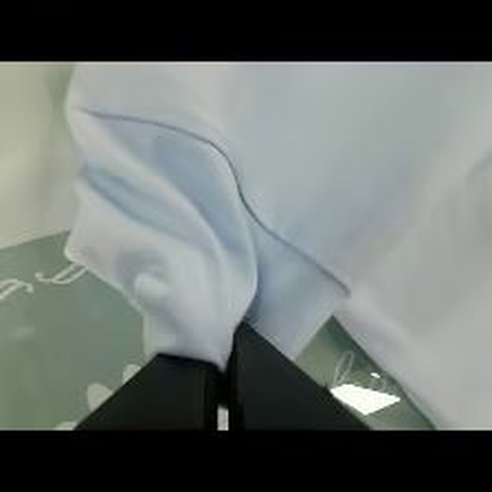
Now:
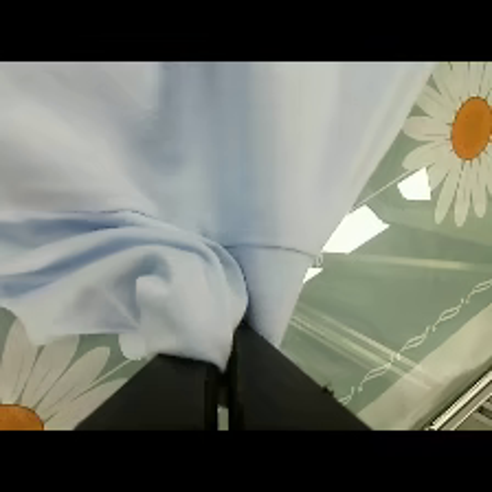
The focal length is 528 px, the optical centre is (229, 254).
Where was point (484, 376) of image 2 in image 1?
out of view
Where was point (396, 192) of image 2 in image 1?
out of view
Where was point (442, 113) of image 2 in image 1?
out of view
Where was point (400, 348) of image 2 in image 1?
out of view
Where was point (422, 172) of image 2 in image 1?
out of view
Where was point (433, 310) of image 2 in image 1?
out of view
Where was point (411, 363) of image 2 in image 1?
out of view
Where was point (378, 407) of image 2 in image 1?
out of view
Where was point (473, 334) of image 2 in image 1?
out of view
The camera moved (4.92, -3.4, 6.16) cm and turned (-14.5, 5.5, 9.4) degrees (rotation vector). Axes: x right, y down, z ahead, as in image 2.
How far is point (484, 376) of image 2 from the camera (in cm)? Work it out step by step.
Match in image 1: out of view, so can't triangulate
Estimated depth ≈ 40.0 cm
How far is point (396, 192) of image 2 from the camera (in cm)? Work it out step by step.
Match in image 1: out of view, so can't triangulate
Estimated depth ≈ 31.3 cm
